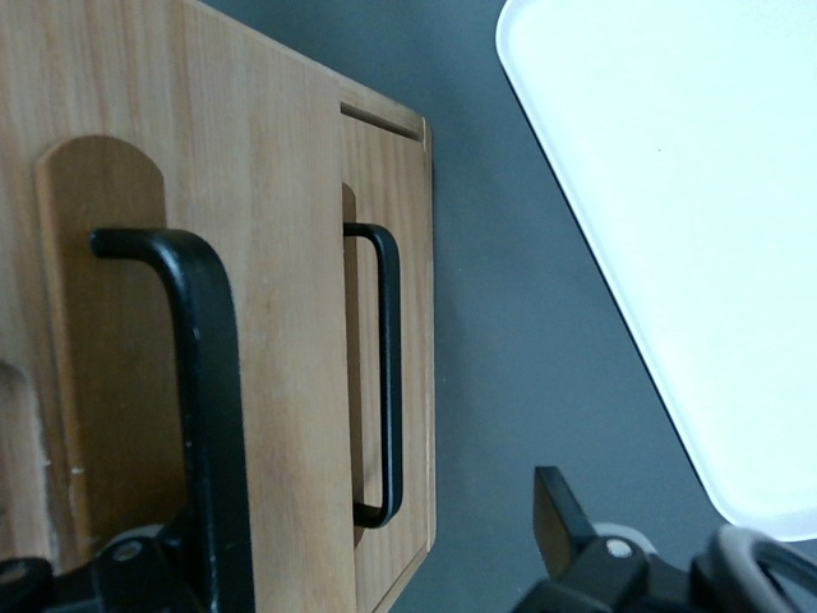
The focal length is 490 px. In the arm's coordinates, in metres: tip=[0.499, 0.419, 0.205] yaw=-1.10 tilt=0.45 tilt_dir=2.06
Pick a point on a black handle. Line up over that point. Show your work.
Black handle: at (185, 262)
Where the gripper would land: (537, 339)
Gap right in the image ~ -0.024 m
Gap up in the image ~ 0.069 m
Image right, in the arm's axes = (cos(yaw), sin(yaw)) = (cos(-1.10), sin(-1.10)) = (0.454, -0.891)
Image up, in the arm's axes = (-sin(yaw), cos(yaw)) = (0.891, 0.454)
Move = gap right * image right + gap up * image up = -0.024 * (0.454, -0.891) + 0.069 * (0.891, 0.454) = (0.051, 0.053) m
Goal = tip + move = (0.499, 0.419) + (0.051, 0.053) = (0.550, 0.472) m
Length of the move = sqrt(0.051**2 + 0.053**2) = 0.074 m
Already lined up (within 0.02 m)? 0.074 >= 0.02, so no
